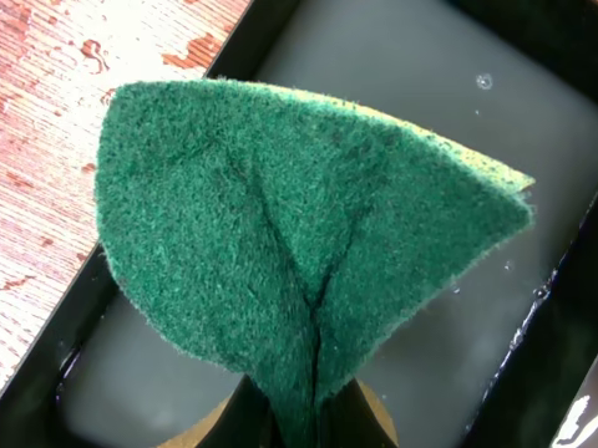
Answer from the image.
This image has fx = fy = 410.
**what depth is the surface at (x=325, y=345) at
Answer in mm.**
76

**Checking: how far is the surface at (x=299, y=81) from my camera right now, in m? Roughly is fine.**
0.19

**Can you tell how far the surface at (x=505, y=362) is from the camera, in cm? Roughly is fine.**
19

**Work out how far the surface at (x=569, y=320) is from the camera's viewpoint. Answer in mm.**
177

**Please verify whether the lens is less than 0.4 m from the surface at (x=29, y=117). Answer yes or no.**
Yes.

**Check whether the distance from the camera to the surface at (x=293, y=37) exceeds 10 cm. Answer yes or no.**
Yes.

